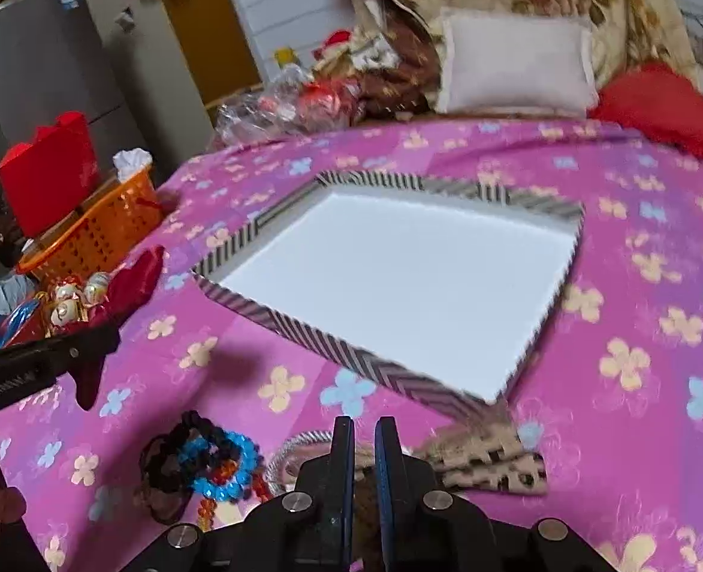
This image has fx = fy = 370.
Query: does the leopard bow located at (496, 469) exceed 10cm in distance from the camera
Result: Yes.
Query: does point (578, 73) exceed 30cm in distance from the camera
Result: Yes.
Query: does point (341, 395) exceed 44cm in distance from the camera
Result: No.
